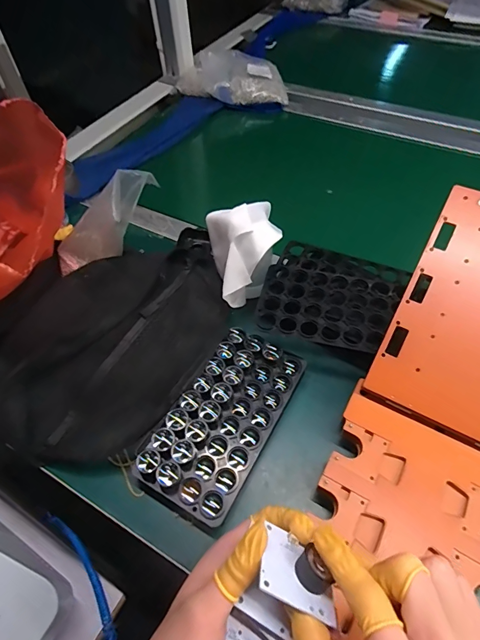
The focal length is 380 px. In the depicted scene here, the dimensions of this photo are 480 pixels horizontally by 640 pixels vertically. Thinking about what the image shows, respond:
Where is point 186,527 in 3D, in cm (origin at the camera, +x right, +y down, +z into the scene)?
(-5.3, 20.6, 38.0)

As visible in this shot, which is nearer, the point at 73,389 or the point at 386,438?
the point at 386,438

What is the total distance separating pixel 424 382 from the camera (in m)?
0.37

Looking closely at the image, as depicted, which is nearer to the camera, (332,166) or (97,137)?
(97,137)

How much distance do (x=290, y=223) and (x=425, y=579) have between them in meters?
0.97

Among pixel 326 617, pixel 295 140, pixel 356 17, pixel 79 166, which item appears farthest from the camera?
pixel 356 17

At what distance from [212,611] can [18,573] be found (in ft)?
1.05

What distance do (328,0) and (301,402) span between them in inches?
48.51

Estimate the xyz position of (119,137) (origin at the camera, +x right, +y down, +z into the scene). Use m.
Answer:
(-0.246, -0.374, 0.785)

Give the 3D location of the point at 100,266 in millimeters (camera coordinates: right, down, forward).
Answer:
(-183, -70, 502)

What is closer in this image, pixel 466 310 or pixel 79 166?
pixel 466 310

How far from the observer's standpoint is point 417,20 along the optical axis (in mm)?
1055

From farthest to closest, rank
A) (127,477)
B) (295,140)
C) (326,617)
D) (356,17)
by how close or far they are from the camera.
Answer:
(356,17), (295,140), (127,477), (326,617)

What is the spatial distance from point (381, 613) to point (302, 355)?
0.29 meters

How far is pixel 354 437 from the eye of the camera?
376 millimetres

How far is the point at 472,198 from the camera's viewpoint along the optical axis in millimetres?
393

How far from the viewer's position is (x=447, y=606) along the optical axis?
0.18 metres

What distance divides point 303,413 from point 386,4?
1.29 metres

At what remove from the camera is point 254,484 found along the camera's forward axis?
37.9 cm

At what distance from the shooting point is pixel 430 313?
38.2 centimetres

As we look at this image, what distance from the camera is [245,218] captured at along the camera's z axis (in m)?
0.44

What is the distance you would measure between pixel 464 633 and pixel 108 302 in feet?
1.43

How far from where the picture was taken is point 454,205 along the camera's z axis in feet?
1.30
